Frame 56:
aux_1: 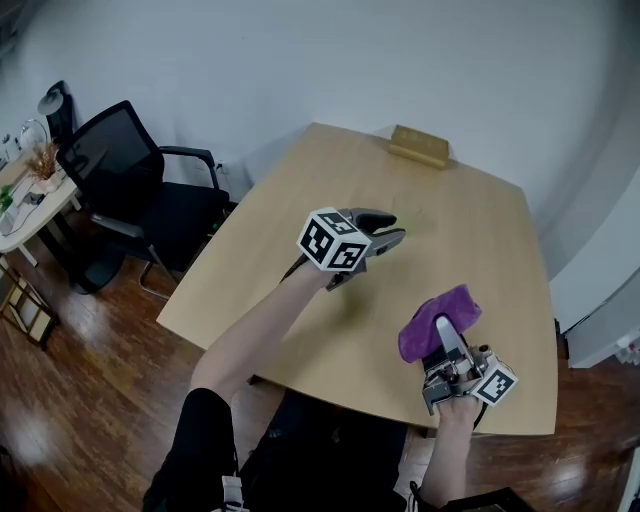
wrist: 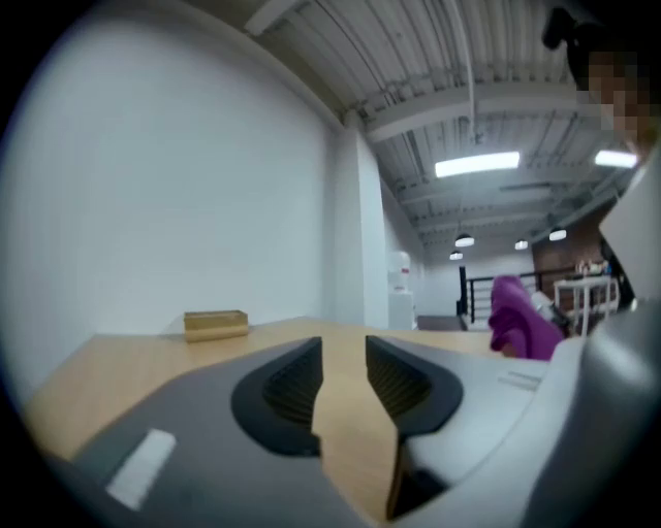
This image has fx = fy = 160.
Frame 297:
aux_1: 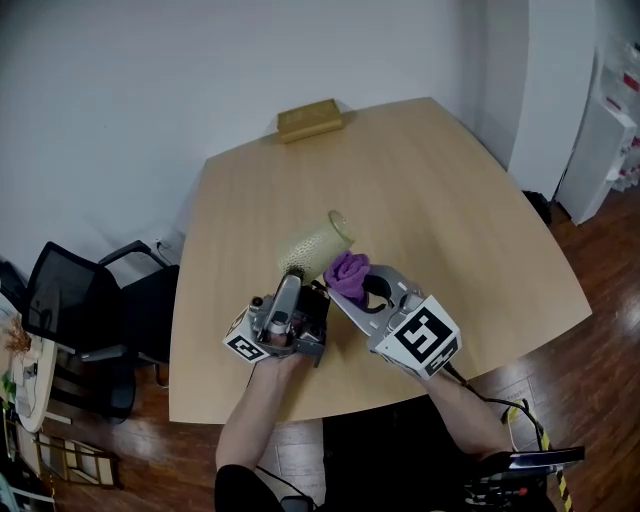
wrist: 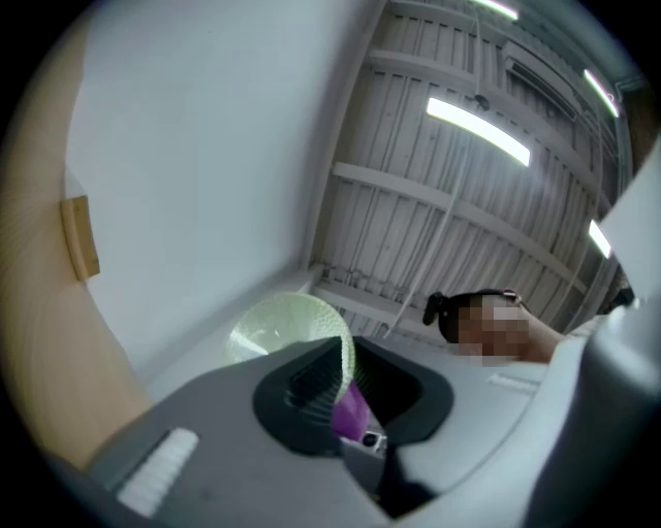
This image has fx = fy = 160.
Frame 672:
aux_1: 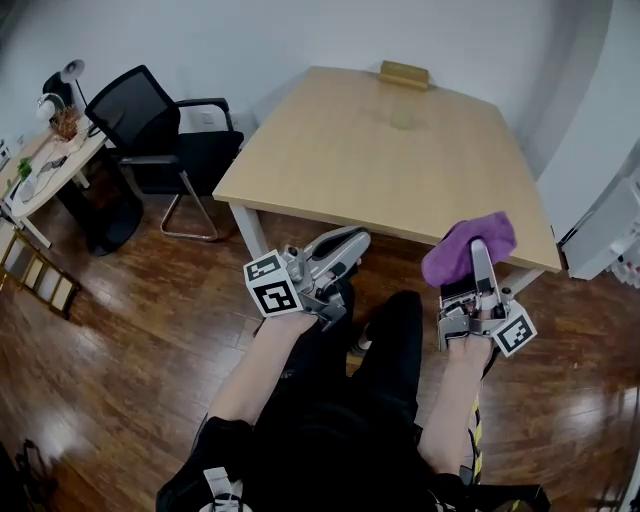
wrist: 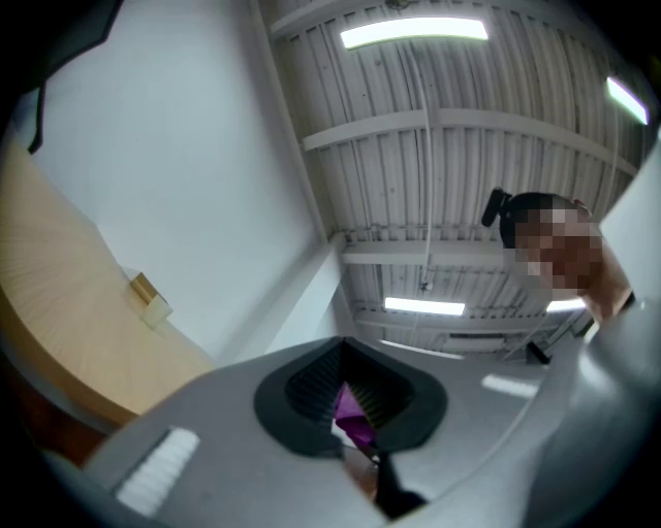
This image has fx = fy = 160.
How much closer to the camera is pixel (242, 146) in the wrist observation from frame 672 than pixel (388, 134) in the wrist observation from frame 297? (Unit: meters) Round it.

0.5

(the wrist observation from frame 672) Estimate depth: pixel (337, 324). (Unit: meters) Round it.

2.7

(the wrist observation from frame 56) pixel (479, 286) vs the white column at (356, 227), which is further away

pixel (479, 286)

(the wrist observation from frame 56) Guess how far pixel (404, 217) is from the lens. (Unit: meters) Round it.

3.0

